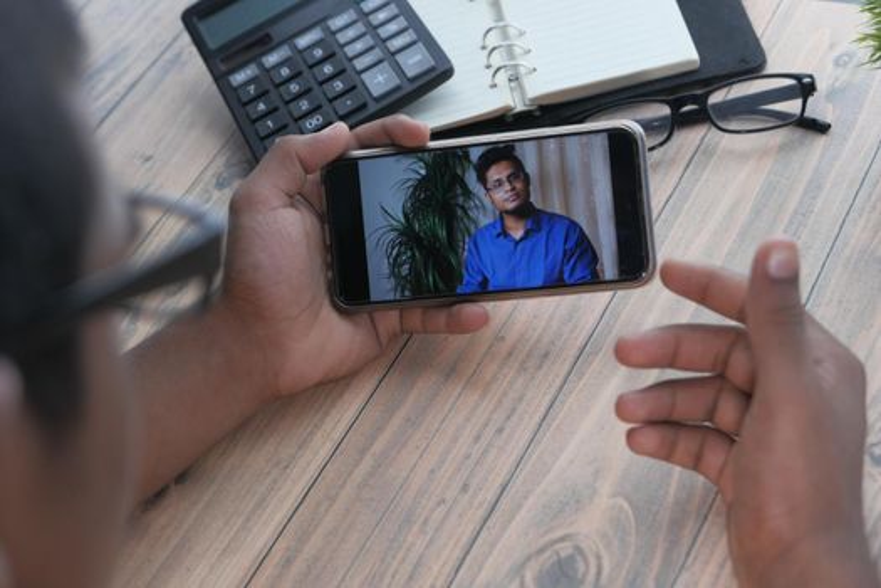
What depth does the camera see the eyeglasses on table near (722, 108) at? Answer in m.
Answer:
0.852 m
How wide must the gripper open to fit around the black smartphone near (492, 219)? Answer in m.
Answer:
0.078 m
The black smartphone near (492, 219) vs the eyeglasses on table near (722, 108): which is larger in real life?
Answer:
The black smartphone
